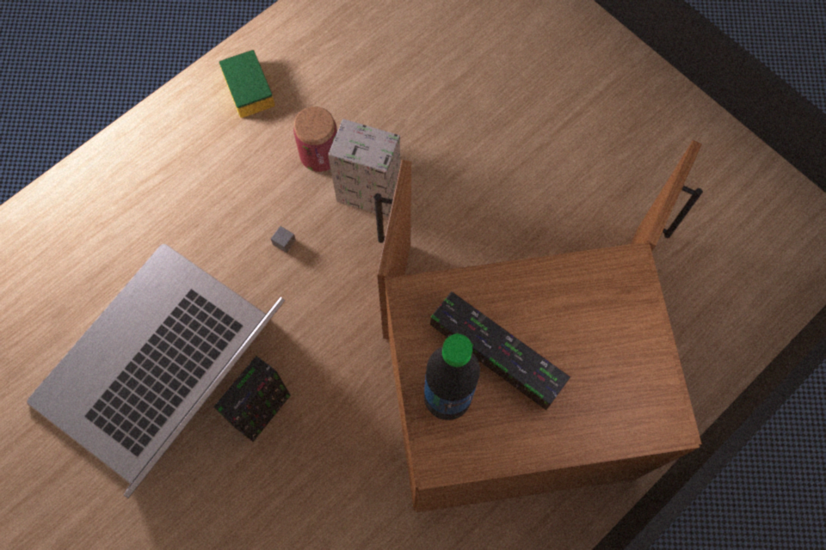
**Range to the jar near (x=315, y=137)?**
4.8 feet.

**Can you tell me which is farther away, the sponge near (x=247, y=83) or the bottle near (x=451, y=378)?**
The sponge.

**What's the camera depth reading for the box near (x=364, y=165)?**
4.5 feet.

**How much distance separates the camera from the point at (x=194, y=267)?**
4.9 feet.

**Please report the distance between the lens and the point at (x=374, y=494).**
4.5 feet.

